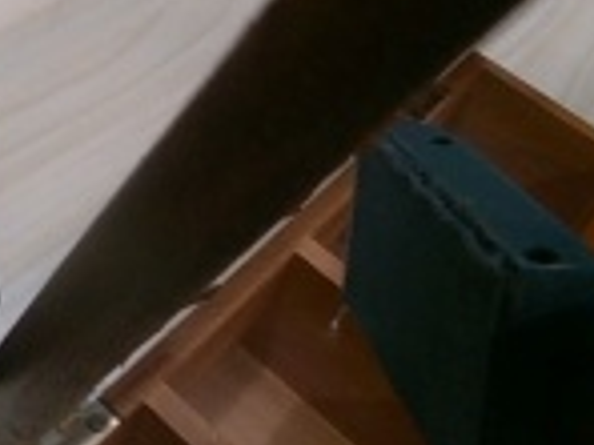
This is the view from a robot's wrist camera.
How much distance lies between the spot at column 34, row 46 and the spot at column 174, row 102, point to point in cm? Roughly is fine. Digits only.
6
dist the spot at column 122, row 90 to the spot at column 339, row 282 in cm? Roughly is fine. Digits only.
13
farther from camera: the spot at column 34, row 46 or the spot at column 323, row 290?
spot at column 34, row 46
